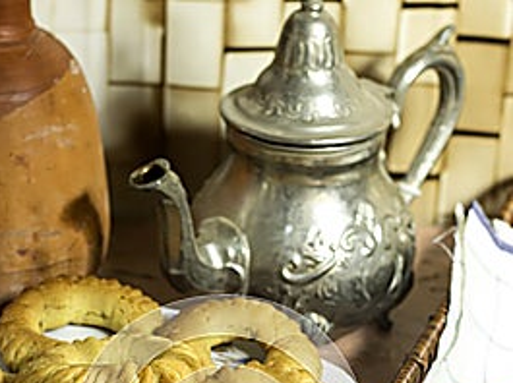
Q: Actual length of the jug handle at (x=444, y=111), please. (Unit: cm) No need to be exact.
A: Roughly 9 centimeters.
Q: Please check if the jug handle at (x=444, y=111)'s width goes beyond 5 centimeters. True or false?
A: False.
